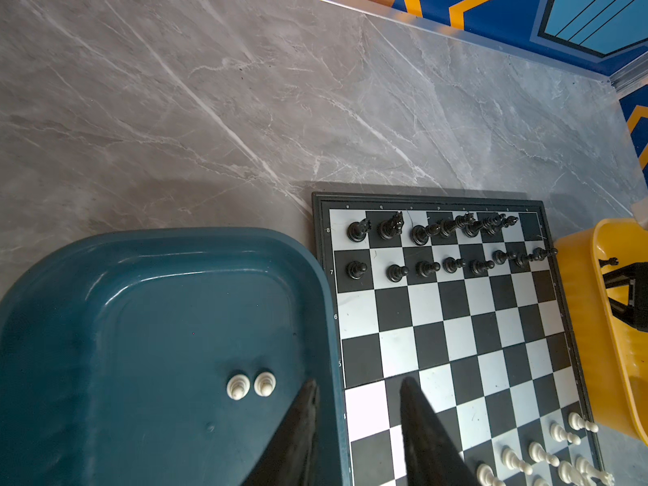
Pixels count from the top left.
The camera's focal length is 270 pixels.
Counting pixel columns from the left edge, does the dark blue plastic tray at [125, 328] come before the middle column?
Answer:
yes
Is it false that the white pawn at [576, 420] sits left of the photo's centre?
Answer:
yes
Which side of the image has the white pawn in it, right or left?
Answer:
right
